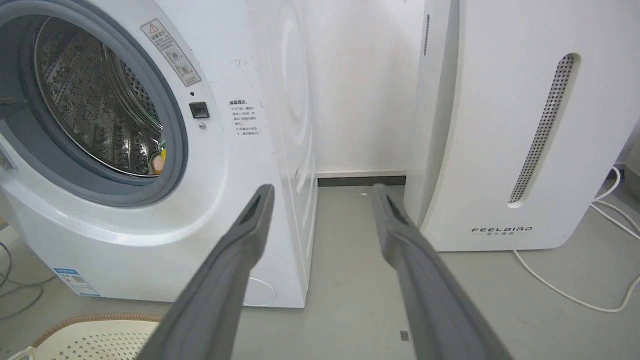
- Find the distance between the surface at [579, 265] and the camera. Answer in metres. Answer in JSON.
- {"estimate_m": 0.598}
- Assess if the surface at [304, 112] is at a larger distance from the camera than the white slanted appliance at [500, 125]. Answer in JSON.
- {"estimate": true}
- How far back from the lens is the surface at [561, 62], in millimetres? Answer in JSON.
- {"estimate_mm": 379}
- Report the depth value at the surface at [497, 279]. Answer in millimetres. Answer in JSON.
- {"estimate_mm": 601}
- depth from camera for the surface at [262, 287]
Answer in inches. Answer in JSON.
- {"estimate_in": 20.4}
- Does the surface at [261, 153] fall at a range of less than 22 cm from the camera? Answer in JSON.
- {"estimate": false}
